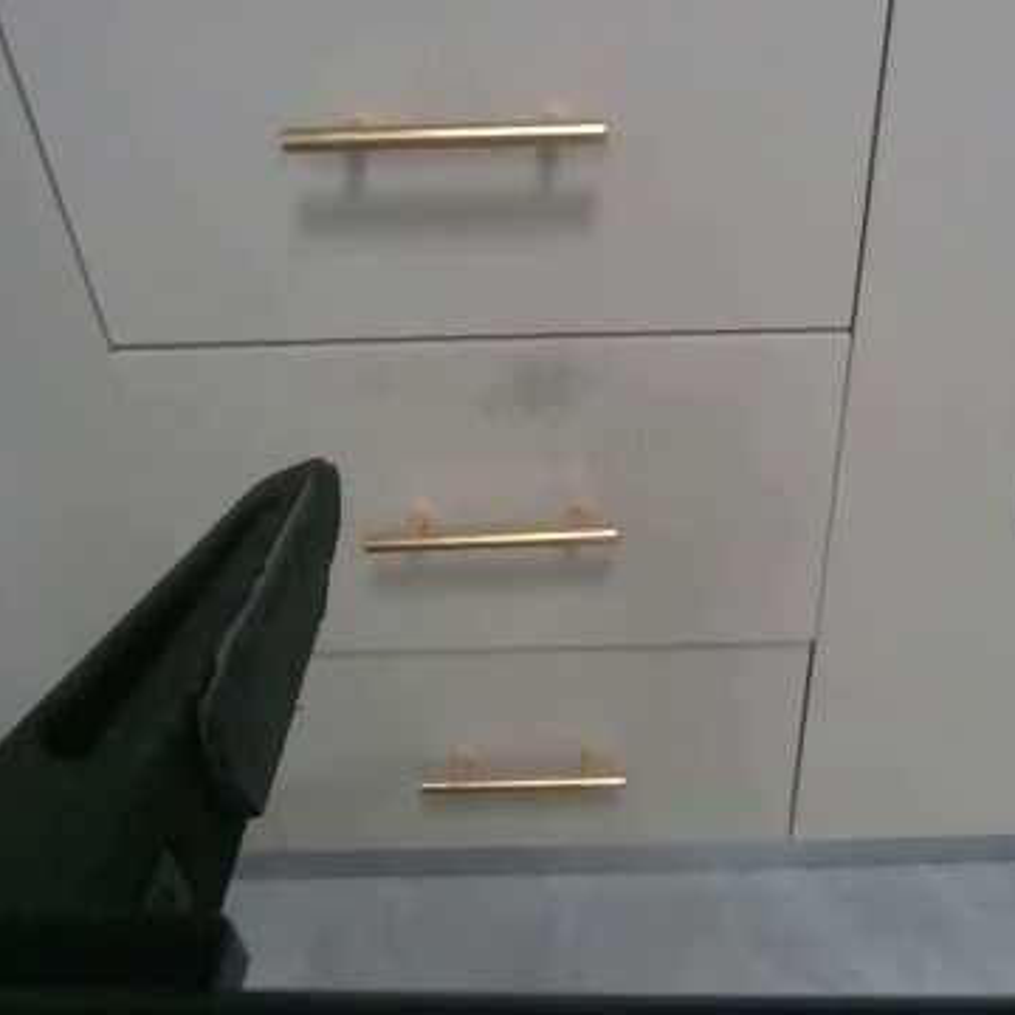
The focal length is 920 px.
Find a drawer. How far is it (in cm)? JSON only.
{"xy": [672, 229], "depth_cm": 49.0}
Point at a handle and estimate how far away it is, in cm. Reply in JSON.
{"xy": [590, 779], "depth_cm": 73.3}
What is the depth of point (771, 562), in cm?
62.7
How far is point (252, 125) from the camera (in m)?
0.453
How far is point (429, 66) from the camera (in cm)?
44.0
